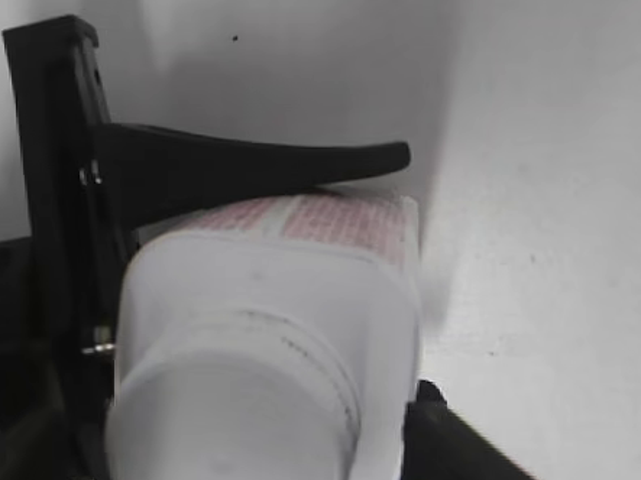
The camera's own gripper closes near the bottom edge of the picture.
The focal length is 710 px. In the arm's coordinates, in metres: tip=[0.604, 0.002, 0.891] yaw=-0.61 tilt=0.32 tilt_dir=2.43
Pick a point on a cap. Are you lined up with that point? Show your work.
Cap: at (233, 453)
Where the gripper would land: (236, 458)
Offset right in the image ≈ 0.003 m
Offset up in the image ≈ 0.010 m
Image right, in the arm's axes = (cos(yaw), sin(yaw)) = (cos(-0.61), sin(-0.61)) = (0.820, -0.573)
Image up, in the arm's axes = (-sin(yaw), cos(yaw)) = (0.573, 0.820)
Move = offset right × image right + offset up × image up = 0.003 × (0.820, -0.573) + 0.010 × (0.573, 0.820) = (0.008, 0.006) m
Target = tip + move = (0.604, 0.002) + (0.008, 0.006) = (0.612, 0.008) m
Distance to move = √(0.008² + 0.006²) = 0.010 m
Lined up (within 0.02 m)? 0.010 < 0.02, so yes
